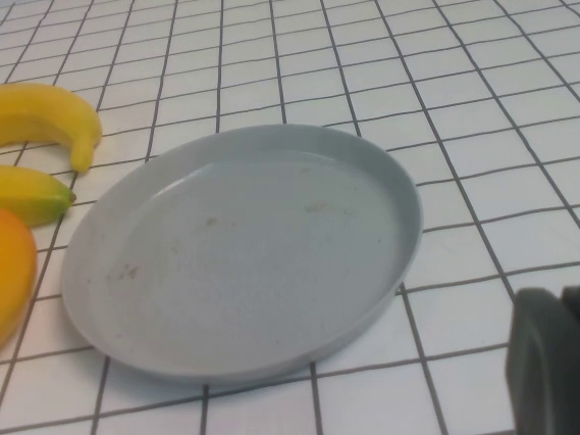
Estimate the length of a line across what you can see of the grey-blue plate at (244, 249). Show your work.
True size: about 18.8 cm
Edge pixels: (80, 333), (409, 176)
Size in the image = sqrt((409 - 80)^2 + (333 - 176)^2) = 365 px
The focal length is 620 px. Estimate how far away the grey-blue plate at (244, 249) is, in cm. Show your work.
Depth = focal length * true size / size in the image = 620 * 18.8 / 365 = 31.9 cm
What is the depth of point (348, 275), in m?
0.32
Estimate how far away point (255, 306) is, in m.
0.31
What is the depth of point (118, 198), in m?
0.37
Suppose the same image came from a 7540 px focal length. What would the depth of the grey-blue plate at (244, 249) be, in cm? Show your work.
Depth = focal length * true size / size in the image = 7540 * 18.8 / 365 = 388.4 cm
